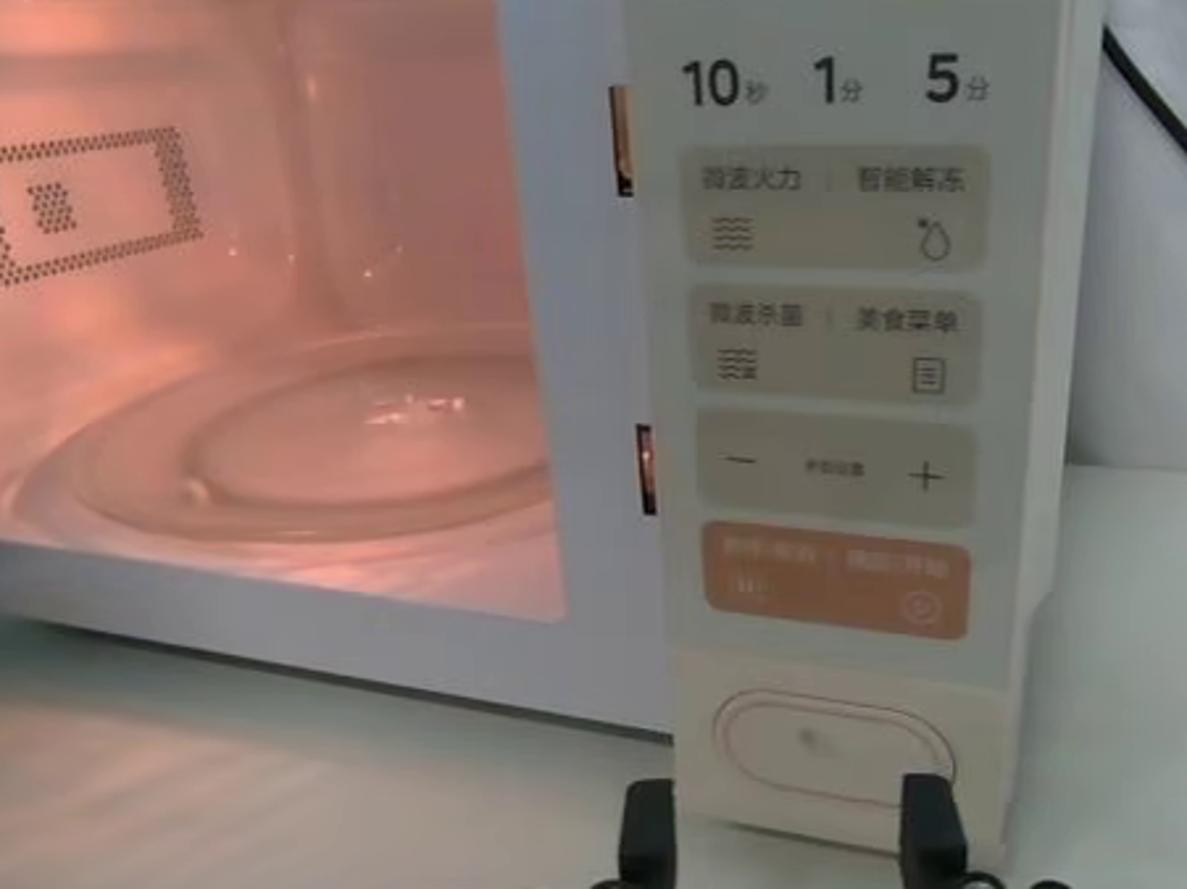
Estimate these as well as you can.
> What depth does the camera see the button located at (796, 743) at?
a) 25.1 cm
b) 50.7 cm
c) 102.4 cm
a) 25.1 cm
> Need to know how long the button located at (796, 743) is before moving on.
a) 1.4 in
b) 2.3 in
b) 2.3 in
